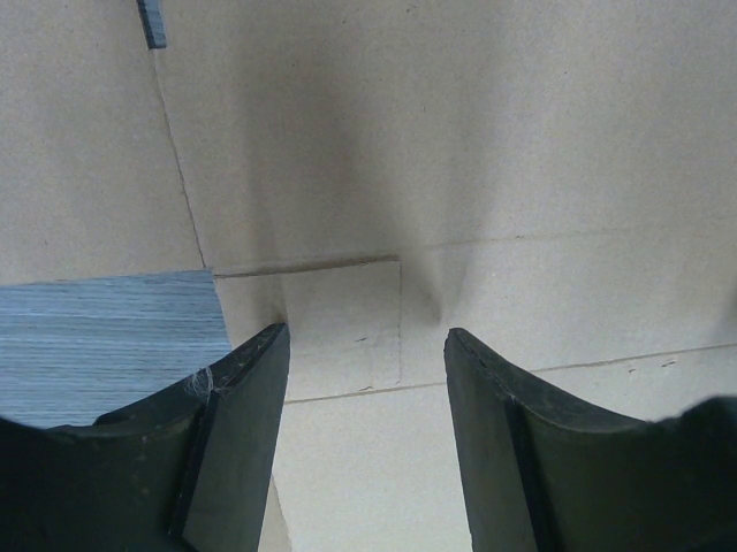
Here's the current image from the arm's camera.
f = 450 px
> I want to know how far the spot at (x=689, y=137) is from the spot at (x=314, y=156). Answer in mm. Leave out the unit.
114
> Please report the distance between the lens and the spot at (x=425, y=311). Answer in mm. Leave out the unit.
157
> Is the spot at (x=24, y=360) farther from the camera than the spot at (x=314, y=156), or is it the other way around?
spot at (x=24, y=360)
> How far into the scene is the spot at (x=302, y=304), counting from the camera, in mm? Leave out the unit.
148
> How far does the spot at (x=689, y=137) lie from the point of view of this shot, in mm? Leave out the unit.
136
> How far does the spot at (x=559, y=277) lie from the point of view of this shot, in mm? Leave out the unit.
157
